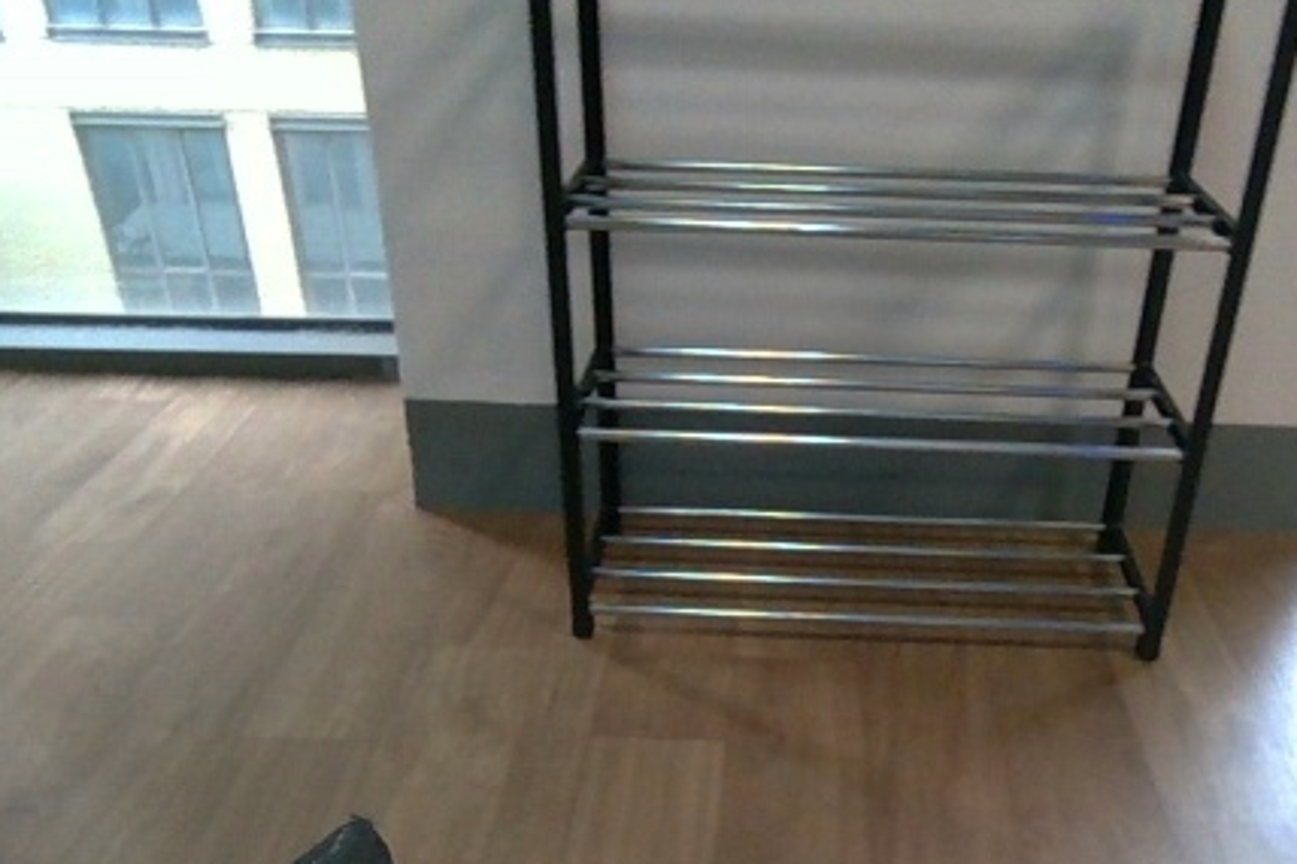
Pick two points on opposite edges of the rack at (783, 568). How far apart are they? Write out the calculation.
Actual size ~ 51.9 cm
Opposite edges: (546, 262), (1250, 262)
Size in the image = 1250 - 546 = 704 px
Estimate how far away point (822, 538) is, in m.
1.197
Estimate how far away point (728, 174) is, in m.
1.079
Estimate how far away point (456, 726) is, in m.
0.905
